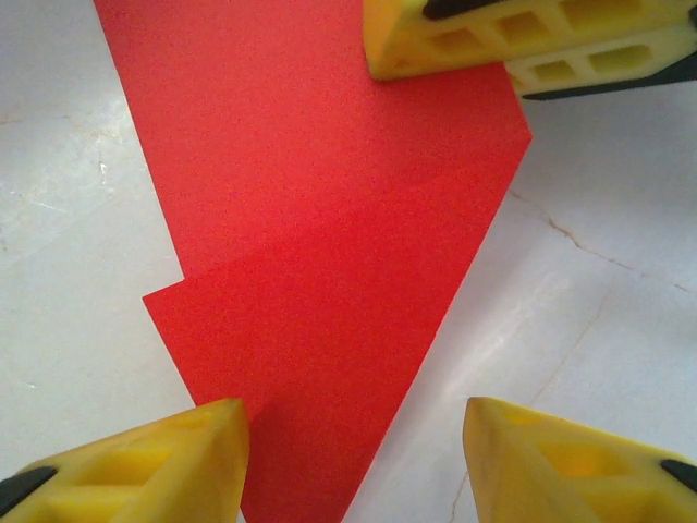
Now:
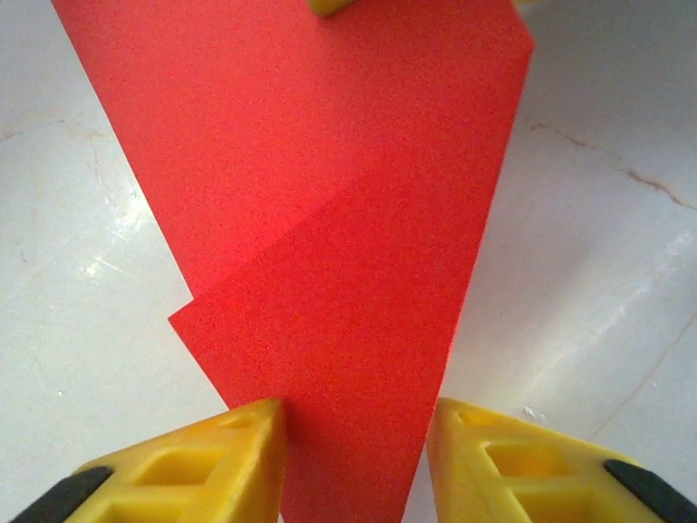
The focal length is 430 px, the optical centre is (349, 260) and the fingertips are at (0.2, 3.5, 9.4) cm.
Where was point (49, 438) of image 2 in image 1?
[13, 432]
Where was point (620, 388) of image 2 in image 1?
[534, 381]
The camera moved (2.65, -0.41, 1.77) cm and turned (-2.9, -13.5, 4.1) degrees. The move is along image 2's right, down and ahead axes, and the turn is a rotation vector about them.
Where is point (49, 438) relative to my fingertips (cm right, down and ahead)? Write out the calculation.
Same point in image 1: (13, 432)
Lens distortion: small
Without the rotation = (13, 432) rotated by (2.9, 13.5, -4.1) degrees = (167, 403)
Disparity in x = 167 - 49 = 118 px
Pixels from centre = 167 - 349 = -182 px
Depth = (focal length * move right - pixels from centre * move ahead) / disparity = (430 * 2.65 - (-182) * 1.77) / 118 = (1139.5 - (-322.14)) / 118 = 1461.64 / 118 = 12.4 cm
Right of the camera ≈ -8.8 cm
Down from the camera ≈ 5.2 cm
Offset = (right, down, depth) - fingertips = (-8.8, 5.2, 12.4) - (0.2, 3.5, 9.4) = (-9.0, 1.7, 3.0) cm
Would the fingertips close on that exact spot? no
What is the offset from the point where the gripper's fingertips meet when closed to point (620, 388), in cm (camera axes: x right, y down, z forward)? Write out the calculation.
Same point in image 1: (534, 381)
Lens distortion: small
Without the rotation = (534, 381) rotated by (2.9, 13.5, -4.1) degrees = (676, 355)
Disparity in x = 676 - 620 = 56 px
Pixels from centre = 676 - 349 = 327 px
Depth = (focal length * move right - pixels from centre * move ahead) / disparity = (430 * 2.65 - 327 * 1.77) / 56 = (1139.5 - 578.79) / 56 = 560.71 / 56 = 10.0 cm
Right of the camera = (x - centre x) * depth / focal length = (620 - 349) * 10.0 / 430 = 6.3 cm
Down from the camera = (y - centre y) * depth / focal length = (388 - 260) * 10.0 / 430 = 3.0 cm
Offset = (right, down, depth) - fingertips = (6.3, 3.0, 10.0) - (0.2, 3.5, 9.4) = (6.1, -0.5, 0.6) cm
Would the fingertips close on that exact spot? no
